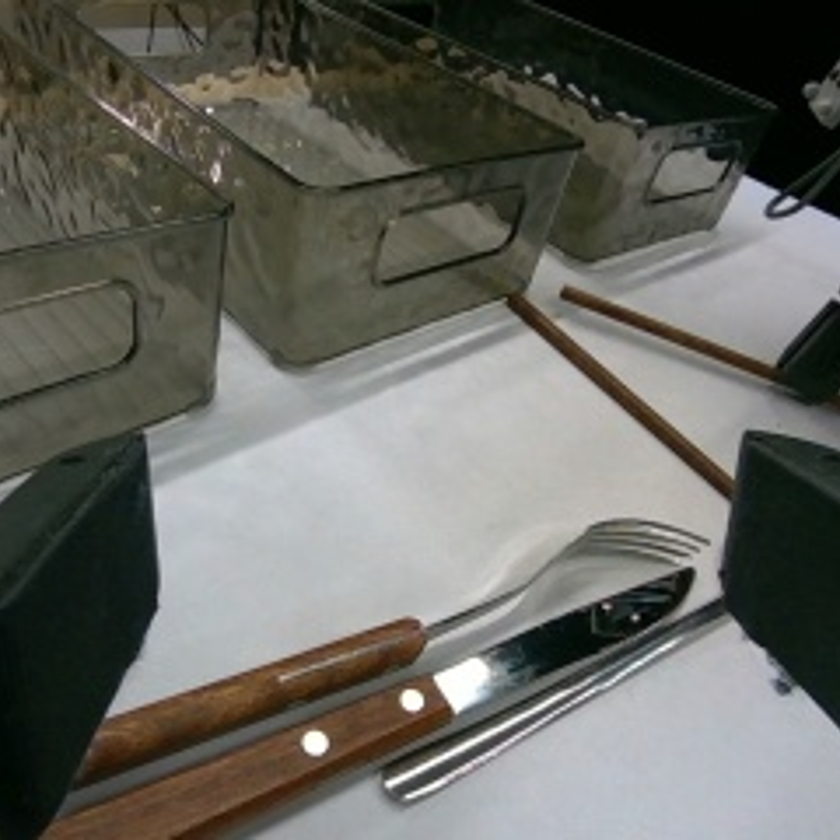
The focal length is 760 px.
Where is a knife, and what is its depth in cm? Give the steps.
Position in the image: (218, 796)
Opposite edges: (368, 697), (390, 752)
Apparent size = √((390 − 368)² + (752 − 697)²) = 59 px
Physical size ≈ 1.4 cm
Distance from the camera = focal length × physical size ÷ apparent size = 760 × 1.4 ÷ 59 = 18.0 cm
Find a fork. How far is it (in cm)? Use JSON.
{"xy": [204, 712], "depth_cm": 17.5}
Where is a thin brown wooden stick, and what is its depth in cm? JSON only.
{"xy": [575, 295], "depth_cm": 37.3}
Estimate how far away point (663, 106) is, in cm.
48.7
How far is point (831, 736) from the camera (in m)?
0.215
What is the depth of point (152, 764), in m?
0.171
